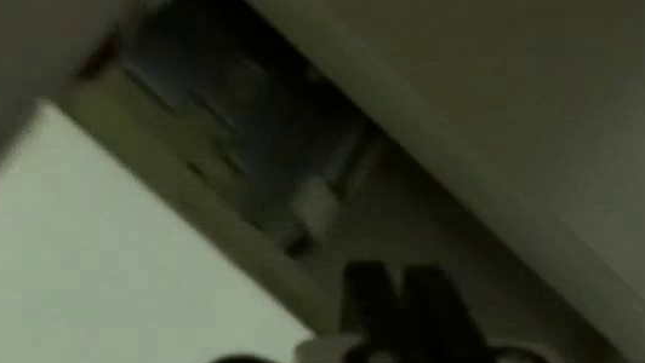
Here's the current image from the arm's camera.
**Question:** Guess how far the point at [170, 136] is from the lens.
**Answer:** 19.4 centimeters.

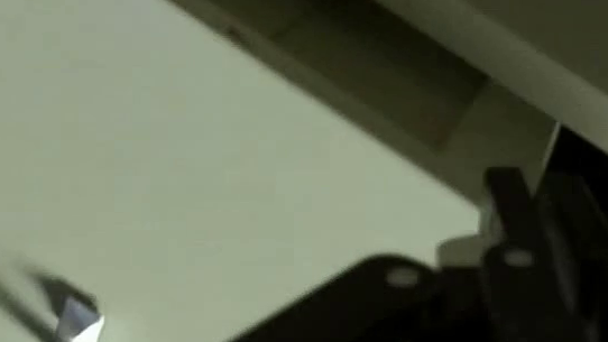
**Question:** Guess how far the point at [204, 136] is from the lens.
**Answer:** 21.5 centimeters.

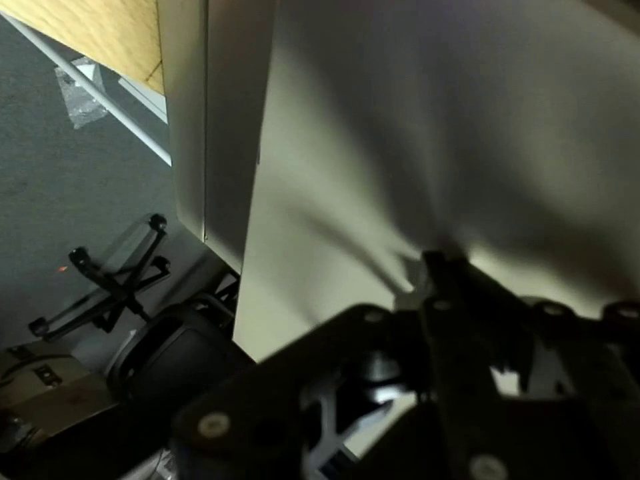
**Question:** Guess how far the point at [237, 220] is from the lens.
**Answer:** 38.9 centimeters.

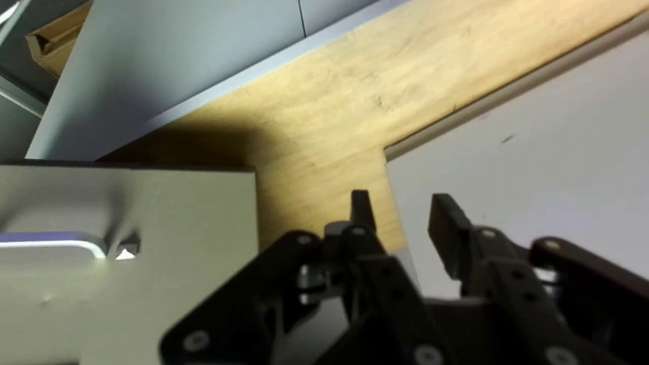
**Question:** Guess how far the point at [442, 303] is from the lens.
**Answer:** 9.6 centimeters.

